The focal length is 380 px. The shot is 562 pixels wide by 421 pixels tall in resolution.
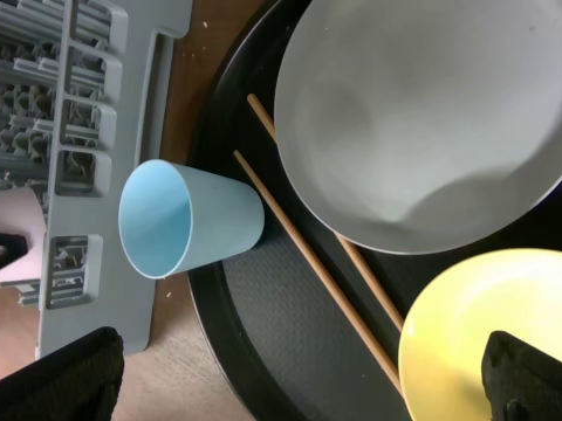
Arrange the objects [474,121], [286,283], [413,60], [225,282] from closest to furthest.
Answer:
[474,121] < [413,60] < [286,283] < [225,282]

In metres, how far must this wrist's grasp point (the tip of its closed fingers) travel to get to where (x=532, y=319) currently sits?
0.150

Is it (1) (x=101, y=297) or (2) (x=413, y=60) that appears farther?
(1) (x=101, y=297)

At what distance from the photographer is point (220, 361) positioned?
1.009ft

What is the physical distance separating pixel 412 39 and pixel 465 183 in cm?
9.4

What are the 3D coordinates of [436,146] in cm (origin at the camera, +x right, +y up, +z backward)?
(9.2, 3.8, -22.0)

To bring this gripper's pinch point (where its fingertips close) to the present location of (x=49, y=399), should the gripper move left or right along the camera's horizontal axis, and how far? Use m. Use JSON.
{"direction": "left", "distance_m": 0.047}

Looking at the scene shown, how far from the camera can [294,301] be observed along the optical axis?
0.941 ft

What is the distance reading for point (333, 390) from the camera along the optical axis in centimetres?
26.7

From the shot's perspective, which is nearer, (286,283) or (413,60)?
(413,60)

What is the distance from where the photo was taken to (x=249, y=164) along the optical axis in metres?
0.310

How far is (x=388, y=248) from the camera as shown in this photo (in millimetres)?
220

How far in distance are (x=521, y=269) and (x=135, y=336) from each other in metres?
0.346

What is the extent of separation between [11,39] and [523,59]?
1.989ft

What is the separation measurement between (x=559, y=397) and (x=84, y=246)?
13.82 inches

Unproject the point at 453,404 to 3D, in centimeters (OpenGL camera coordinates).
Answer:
(9.2, -10.3, -19.7)

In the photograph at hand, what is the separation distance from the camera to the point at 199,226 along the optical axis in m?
0.233

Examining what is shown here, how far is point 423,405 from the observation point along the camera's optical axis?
0.619 ft

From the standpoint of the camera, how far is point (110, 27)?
31.7cm

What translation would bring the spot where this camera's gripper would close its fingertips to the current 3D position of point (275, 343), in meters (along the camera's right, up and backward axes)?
(-0.009, -0.069, -0.203)

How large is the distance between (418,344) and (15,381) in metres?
0.173

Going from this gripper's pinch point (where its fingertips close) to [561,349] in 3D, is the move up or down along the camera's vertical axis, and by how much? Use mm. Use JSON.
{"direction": "down", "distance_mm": 32}

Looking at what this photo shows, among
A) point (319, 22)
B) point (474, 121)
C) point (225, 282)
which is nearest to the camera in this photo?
point (474, 121)

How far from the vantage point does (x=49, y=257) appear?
0.314 meters

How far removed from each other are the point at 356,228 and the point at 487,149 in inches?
3.51

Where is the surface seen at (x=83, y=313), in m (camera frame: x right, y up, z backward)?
(-0.172, -0.091, -0.340)
